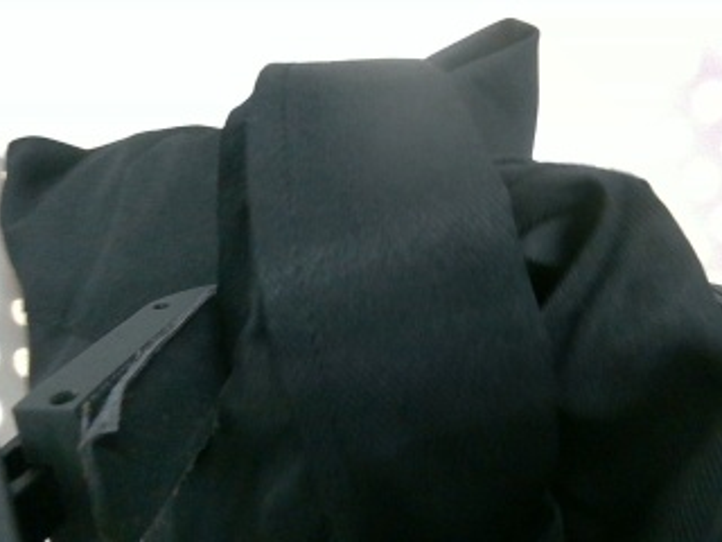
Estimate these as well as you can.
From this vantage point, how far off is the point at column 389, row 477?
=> That's 66 millimetres.
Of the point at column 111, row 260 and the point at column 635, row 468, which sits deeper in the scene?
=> The point at column 111, row 260, it's more distant.
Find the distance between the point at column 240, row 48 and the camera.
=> About 201 millimetres.
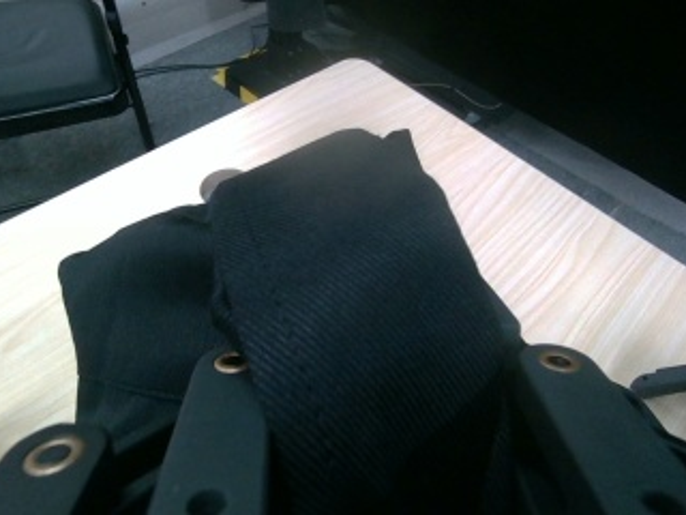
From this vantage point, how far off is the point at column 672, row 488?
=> That's 51 millimetres.
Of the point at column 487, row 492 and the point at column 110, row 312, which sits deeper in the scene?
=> The point at column 110, row 312, it's more distant.
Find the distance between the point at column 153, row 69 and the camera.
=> About 1570 millimetres.
